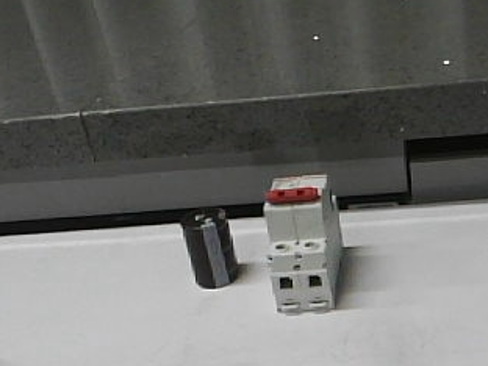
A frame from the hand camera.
Given a maximum jaw aperture of 0.04 m, is the black cylinder narrow enough to be grasped between the jaws? Yes or no? -> yes
Someone wants to drag the breaker to the black cylinder. Do they drag it right or left in the picture? -> left
